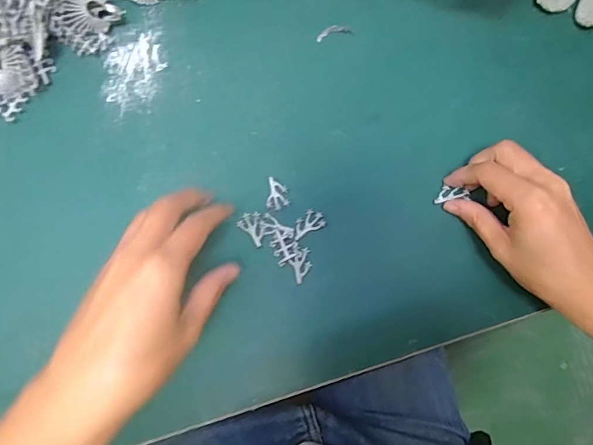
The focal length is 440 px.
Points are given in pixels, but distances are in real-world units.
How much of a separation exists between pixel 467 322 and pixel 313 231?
13.2 cm

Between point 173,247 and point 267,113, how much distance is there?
0.527ft

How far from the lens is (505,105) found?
35.2cm

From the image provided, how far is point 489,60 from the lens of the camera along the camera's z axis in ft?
1.18

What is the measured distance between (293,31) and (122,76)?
14.5 cm

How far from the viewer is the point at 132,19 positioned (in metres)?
0.37

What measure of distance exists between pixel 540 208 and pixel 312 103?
0.602ft

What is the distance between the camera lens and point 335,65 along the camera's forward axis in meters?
0.36

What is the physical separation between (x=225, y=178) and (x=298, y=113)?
7.8cm

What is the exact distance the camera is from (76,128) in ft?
1.15

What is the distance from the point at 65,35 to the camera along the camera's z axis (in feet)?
1.17

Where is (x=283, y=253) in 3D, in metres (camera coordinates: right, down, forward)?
(-0.009, 0.023, 0.323)

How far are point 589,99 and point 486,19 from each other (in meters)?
0.11

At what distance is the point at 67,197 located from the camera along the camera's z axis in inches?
13.57

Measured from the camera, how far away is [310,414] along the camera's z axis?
0.41 meters

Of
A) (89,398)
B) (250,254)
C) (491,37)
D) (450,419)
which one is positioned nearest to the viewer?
(89,398)

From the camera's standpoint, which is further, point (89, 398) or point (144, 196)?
point (144, 196)

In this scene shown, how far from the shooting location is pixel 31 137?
35.0cm

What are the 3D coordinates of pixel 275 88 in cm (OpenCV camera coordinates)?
(-1.7, -10.8, 35.7)

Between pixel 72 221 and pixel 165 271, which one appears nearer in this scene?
pixel 165 271

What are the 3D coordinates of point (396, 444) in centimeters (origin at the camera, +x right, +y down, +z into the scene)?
(9.3, 20.6, 40.7)

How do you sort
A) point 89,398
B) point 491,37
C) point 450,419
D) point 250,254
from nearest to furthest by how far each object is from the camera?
point 89,398 < point 250,254 < point 491,37 < point 450,419

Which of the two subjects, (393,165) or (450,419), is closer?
(393,165)
